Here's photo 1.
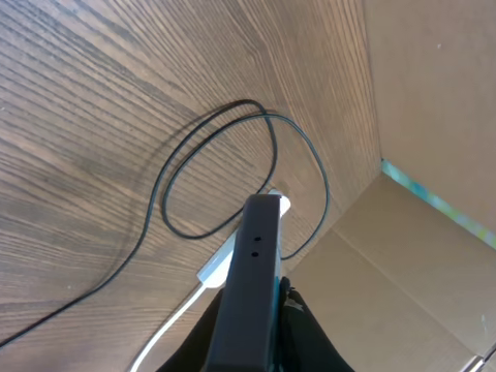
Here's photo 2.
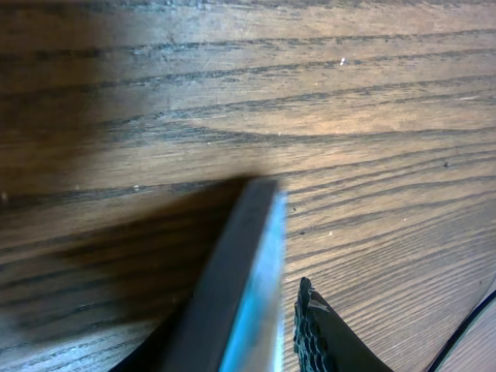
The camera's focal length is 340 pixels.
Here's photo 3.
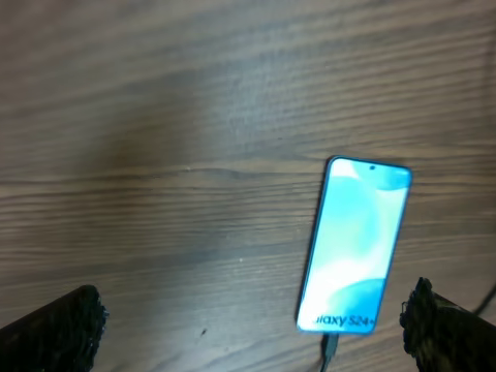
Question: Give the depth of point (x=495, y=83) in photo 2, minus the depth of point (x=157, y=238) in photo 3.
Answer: -14.0 cm.

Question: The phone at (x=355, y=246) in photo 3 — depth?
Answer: Approximately 28.7 cm.

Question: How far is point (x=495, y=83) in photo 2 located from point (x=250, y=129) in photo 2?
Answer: Approximately 11.1 cm.

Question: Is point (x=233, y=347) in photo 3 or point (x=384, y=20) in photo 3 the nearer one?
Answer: Point (x=384, y=20) in photo 3.

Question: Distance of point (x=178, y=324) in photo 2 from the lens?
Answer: Approximately 7.1 cm.

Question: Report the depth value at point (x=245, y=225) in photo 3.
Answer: Approximately 27.7 cm.

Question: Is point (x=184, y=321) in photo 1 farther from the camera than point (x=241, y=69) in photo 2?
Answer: Yes.

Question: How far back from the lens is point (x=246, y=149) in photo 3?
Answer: Approximately 26.5 cm.

